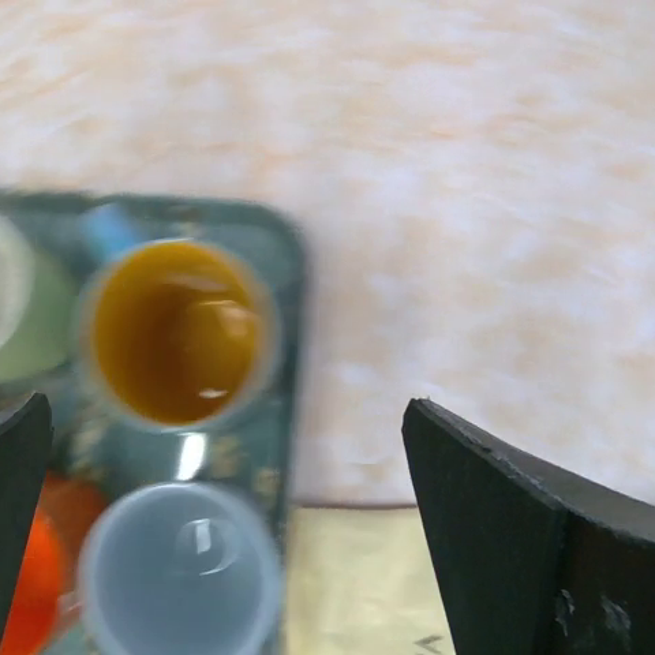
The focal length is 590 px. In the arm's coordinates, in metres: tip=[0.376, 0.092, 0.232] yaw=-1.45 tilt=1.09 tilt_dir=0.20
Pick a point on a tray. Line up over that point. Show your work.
Tray: pixel (124, 457)
Going straight down, the gripper lands at: (287, 440)
Gap right in the image ≈ -0.101 m
Gap up in the image ≈ -0.010 m
Image right, in the arm's axes = (cos(yaw), sin(yaw)) = (cos(-1.45), sin(-1.45)) = (0.121, -0.993)
Image up, in the arm's axes = (-sin(yaw), cos(yaw)) = (0.993, 0.121)
Move = gap right × image right + gap up × image up = -0.101 × (0.121, -0.993) + (-0.010) × (0.993, 0.121) = (-0.022, 0.099) m
New position = tip + move = (0.376, 0.092) + (-0.022, 0.099) = (0.354, 0.191) m
Distance to move = √((-0.022)² + 0.099²) = 0.101 m
Lined up already (within 0.02 m)? 0.101 ≥ 0.02, so no
